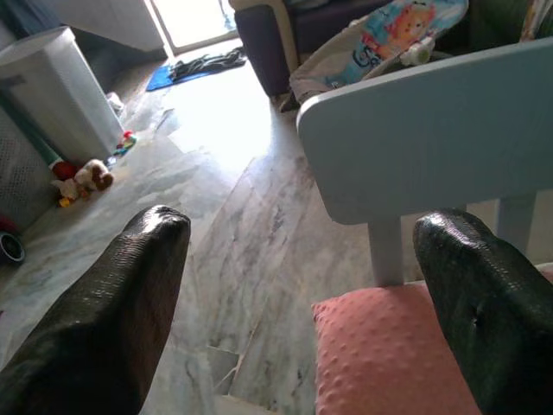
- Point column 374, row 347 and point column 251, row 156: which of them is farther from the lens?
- point column 251, row 156
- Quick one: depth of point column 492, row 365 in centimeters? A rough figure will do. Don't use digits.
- seven centimetres
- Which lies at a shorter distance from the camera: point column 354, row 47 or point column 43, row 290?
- point column 43, row 290
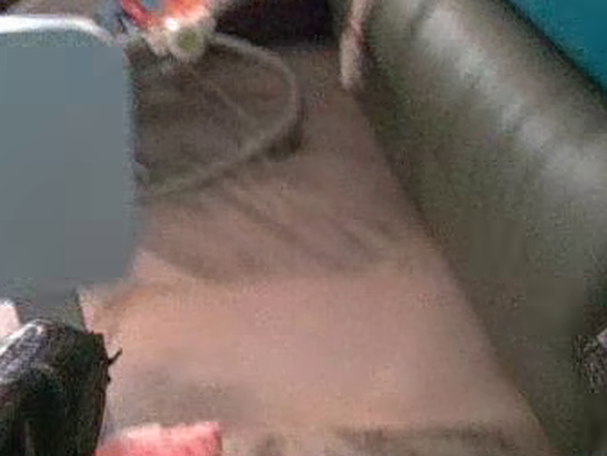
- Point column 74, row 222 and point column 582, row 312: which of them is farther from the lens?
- point column 582, row 312
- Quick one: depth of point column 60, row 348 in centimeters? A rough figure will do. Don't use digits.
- eight centimetres
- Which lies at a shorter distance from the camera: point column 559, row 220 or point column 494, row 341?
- point column 559, row 220
